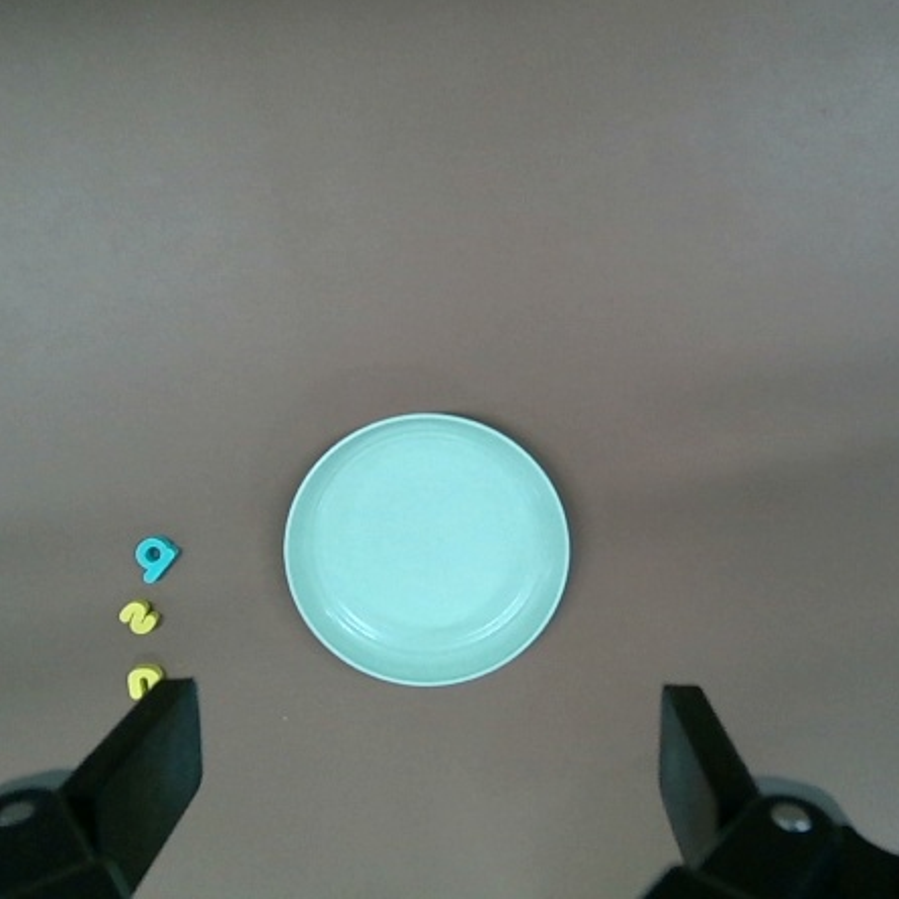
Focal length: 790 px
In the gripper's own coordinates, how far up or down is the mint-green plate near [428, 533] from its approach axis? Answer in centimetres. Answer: 7.0 cm down
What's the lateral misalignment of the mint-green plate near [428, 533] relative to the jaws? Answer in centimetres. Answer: 2.9 cm to the left
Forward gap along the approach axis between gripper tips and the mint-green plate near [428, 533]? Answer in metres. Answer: 0.396 m
